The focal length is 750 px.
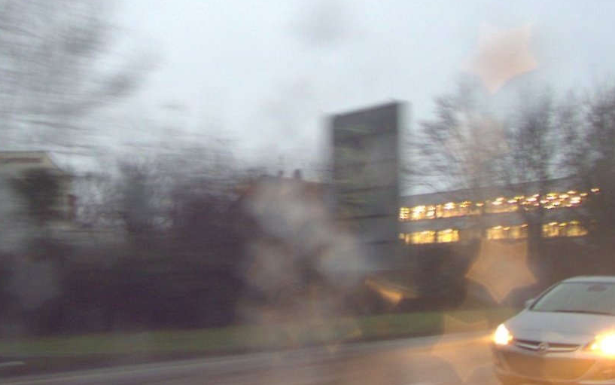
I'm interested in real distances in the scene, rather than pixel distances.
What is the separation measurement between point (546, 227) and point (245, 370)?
32.8m

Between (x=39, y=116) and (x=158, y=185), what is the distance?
6.43 meters

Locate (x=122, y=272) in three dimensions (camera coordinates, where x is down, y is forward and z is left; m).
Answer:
(1.77, 16.96, 4.30)

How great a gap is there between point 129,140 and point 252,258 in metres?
4.74

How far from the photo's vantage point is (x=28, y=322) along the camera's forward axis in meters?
14.6

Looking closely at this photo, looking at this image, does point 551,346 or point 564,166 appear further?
point 564,166

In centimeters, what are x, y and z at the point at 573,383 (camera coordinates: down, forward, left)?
(220, 953, -311)

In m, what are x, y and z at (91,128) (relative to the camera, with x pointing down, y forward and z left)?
(-1.37, 15.81, 4.65)

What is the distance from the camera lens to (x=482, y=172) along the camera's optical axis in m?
41.8

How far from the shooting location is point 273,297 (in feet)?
68.7

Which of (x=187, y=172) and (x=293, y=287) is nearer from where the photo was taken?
(x=187, y=172)

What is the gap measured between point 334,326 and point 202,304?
3473 mm

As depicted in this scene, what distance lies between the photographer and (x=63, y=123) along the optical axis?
1624 cm

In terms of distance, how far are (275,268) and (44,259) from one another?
348 inches

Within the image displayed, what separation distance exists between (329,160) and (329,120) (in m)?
1.09

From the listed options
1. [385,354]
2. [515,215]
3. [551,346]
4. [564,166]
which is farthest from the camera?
[564,166]

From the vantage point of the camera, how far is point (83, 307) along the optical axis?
1624 cm

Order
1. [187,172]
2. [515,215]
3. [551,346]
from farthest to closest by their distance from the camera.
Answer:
1. [515,215]
2. [187,172]
3. [551,346]

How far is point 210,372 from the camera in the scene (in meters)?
10.3

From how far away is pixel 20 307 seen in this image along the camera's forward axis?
14.3m

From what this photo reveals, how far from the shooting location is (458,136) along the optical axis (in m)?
42.4

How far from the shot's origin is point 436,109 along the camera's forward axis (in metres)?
42.0

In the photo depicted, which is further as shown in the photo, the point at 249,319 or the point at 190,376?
the point at 249,319
